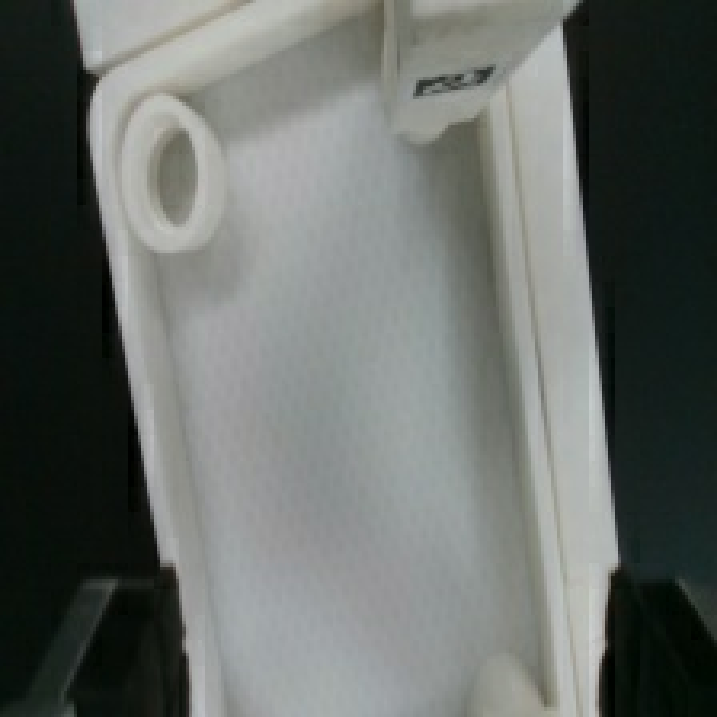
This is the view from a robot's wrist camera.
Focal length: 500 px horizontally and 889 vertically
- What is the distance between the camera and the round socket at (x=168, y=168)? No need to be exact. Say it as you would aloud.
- Twenty-one centimetres
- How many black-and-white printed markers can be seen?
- Just one
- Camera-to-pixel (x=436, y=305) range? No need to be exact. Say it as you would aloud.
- Twenty-two centimetres
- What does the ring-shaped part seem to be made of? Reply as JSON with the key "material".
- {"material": "plastic"}
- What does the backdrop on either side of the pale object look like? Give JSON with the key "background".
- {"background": "plain and very dark, almost black"}
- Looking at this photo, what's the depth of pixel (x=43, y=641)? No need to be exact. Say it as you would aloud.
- Twenty-three centimetres
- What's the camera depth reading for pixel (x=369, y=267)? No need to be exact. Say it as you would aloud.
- Twenty-two centimetres
